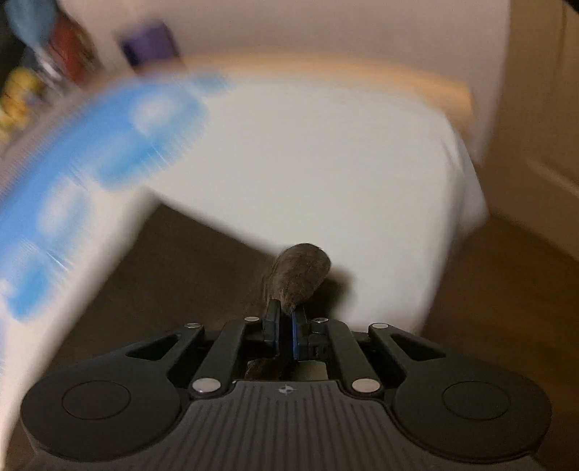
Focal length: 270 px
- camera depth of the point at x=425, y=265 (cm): 20.2
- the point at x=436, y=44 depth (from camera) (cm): 48.1
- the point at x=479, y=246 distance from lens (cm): 77.5
